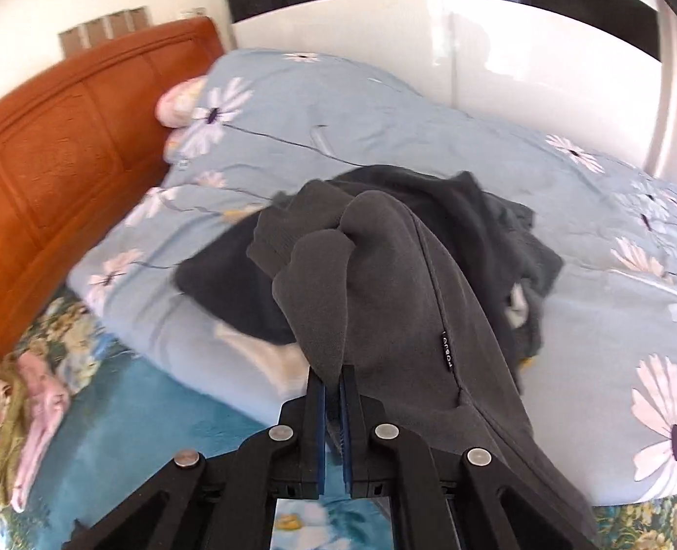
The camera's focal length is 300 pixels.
Input: The point at (312, 47) or the point at (80, 279): which one is farther away from the camera? Answer in a sentence.
Output: For the point at (312, 47) versus the point at (80, 279), the deeper object is the point at (312, 47).
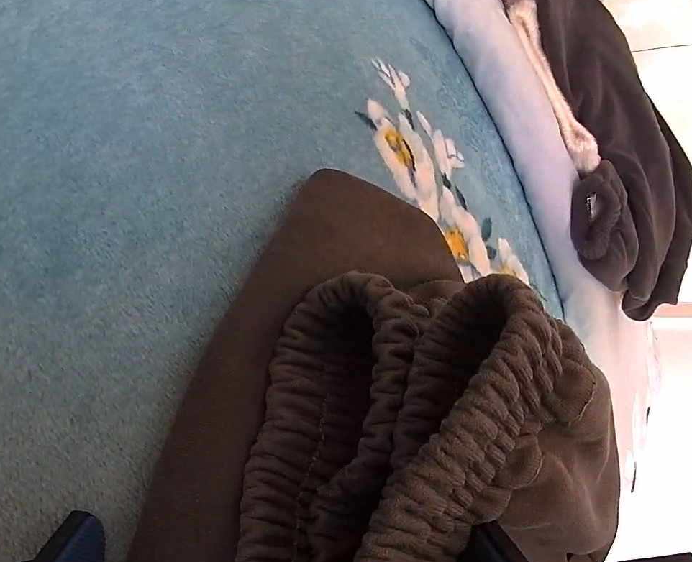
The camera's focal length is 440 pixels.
Input: The point at (104, 400) or the point at (228, 394): which one is farther away from the camera? Answer in a sentence.
Output: For the point at (104, 400) versus the point at (228, 394), the deeper object is the point at (228, 394).
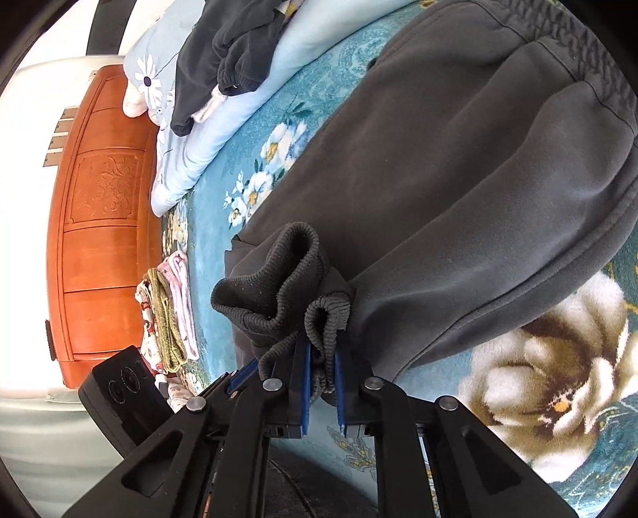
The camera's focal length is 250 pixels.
Input: The point at (366, 101) or the point at (307, 219): which one is farther away from the camera? Answer in a sentence.
Output: For the point at (366, 101) versus the point at (307, 219), the deeper object is the point at (307, 219).
